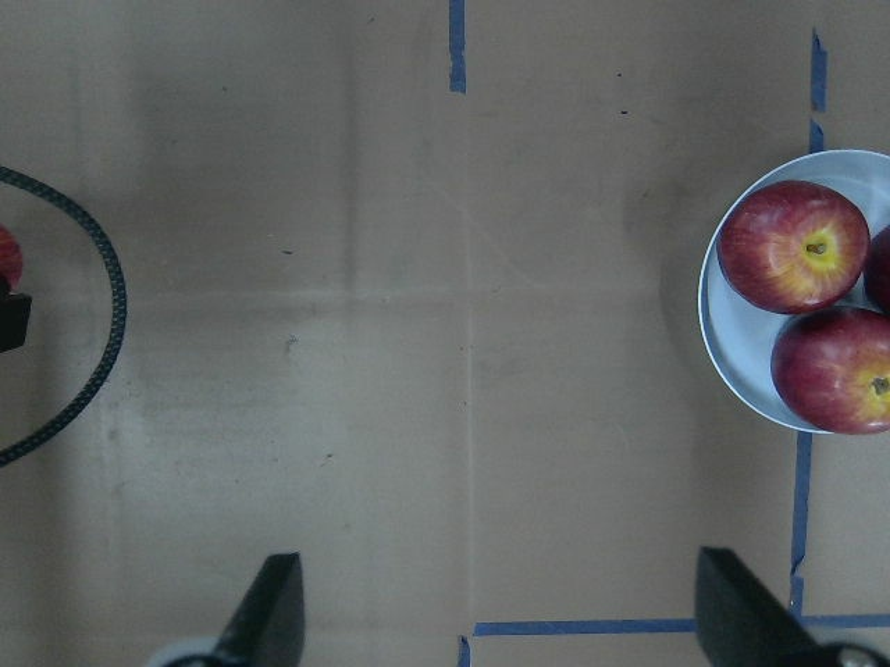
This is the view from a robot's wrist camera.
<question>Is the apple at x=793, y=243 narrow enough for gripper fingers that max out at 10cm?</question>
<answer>Yes.</answer>
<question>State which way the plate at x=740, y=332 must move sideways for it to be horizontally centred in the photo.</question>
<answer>left</answer>
